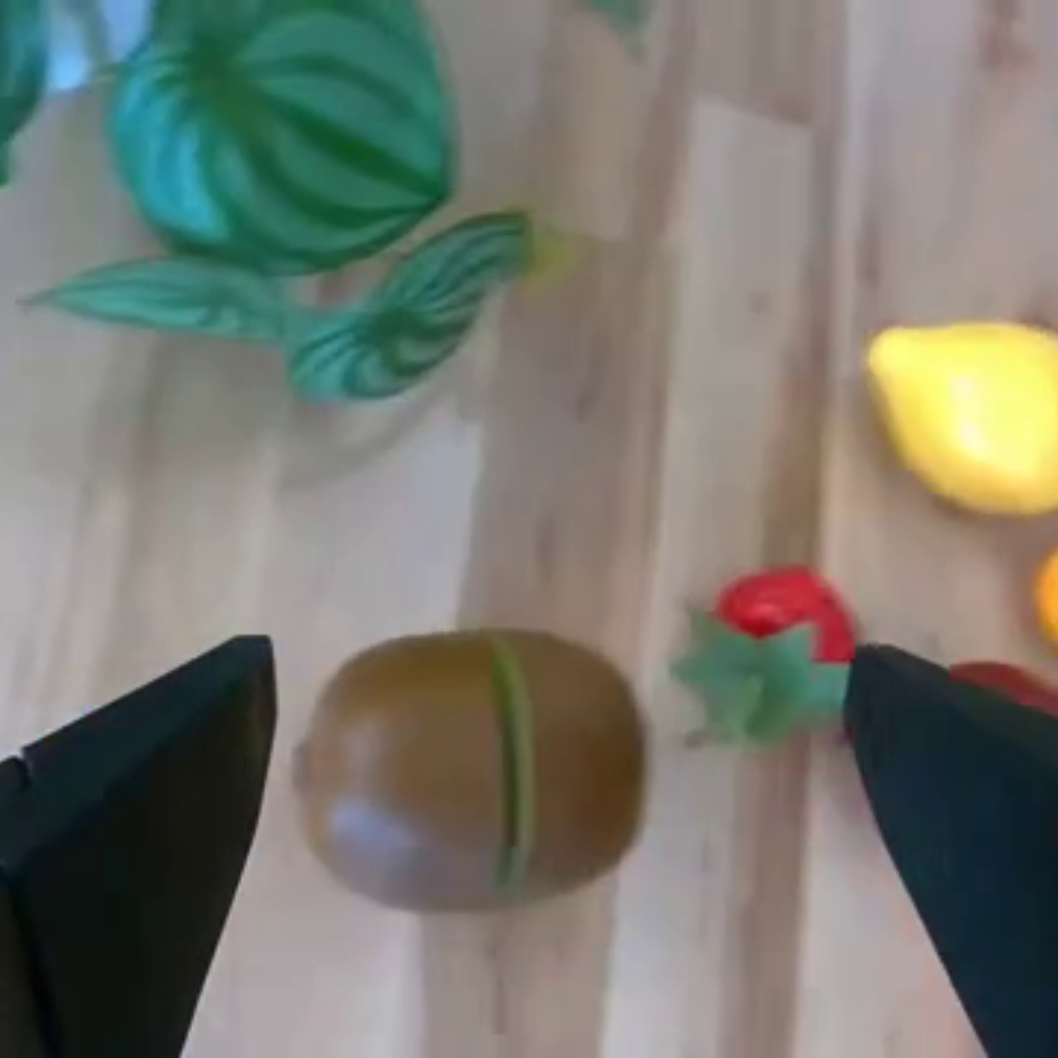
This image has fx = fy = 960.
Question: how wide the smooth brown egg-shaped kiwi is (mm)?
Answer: 64 millimetres

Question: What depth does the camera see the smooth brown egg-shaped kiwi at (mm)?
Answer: 163 millimetres

